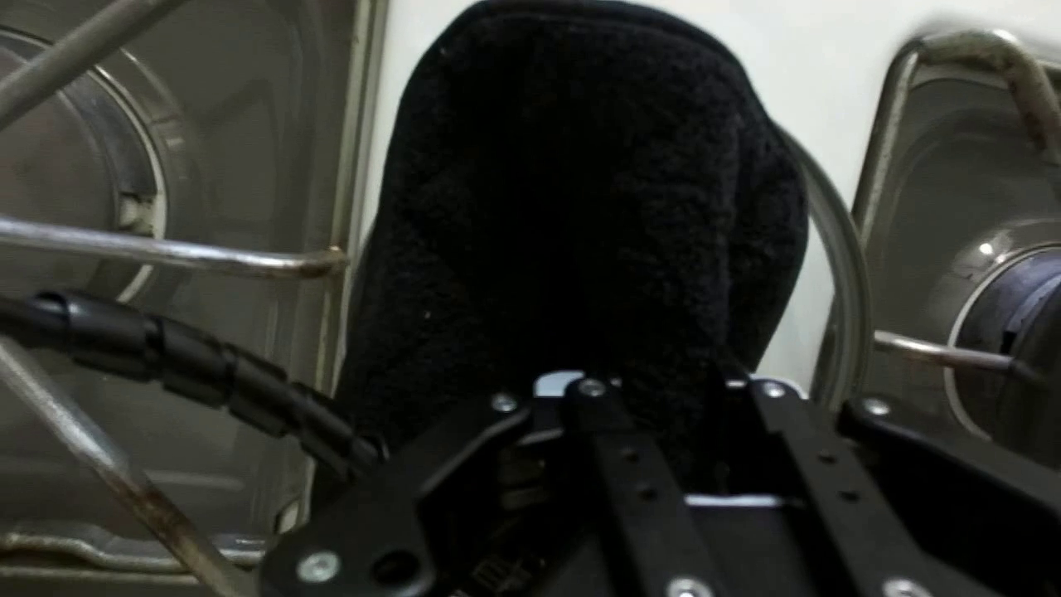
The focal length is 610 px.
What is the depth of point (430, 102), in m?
0.139
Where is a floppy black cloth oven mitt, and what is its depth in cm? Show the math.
Position in the image: (587, 245)
Edges: (379, 204), (796, 273)
Apparent size = sqrt((796 - 379)**2 + (273 - 204)**2) = 423 px
Actual size ~ 10.5 cm
Depth = focal length * actual size / apparent size = 610 * 10.5 / 423 = 15.1 cm
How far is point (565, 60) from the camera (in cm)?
13.2
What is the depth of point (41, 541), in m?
0.195
